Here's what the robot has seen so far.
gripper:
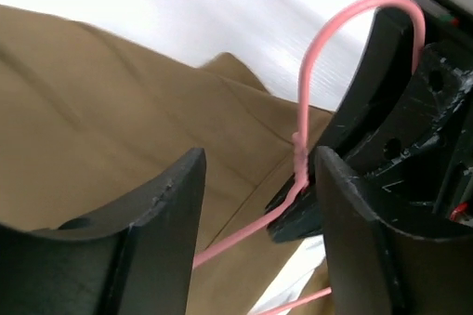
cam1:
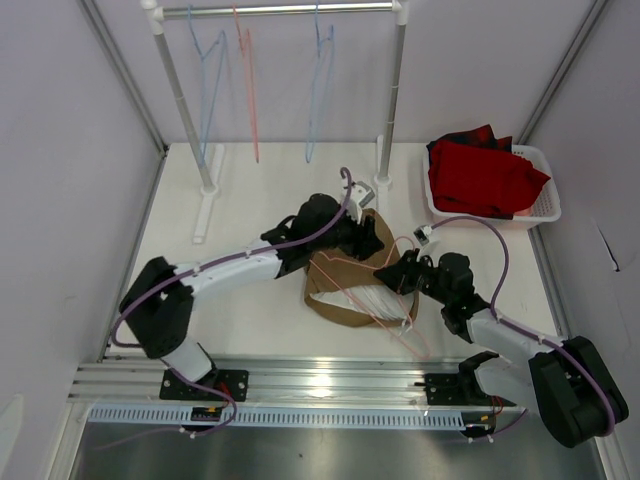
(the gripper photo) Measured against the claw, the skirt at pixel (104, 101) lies left.
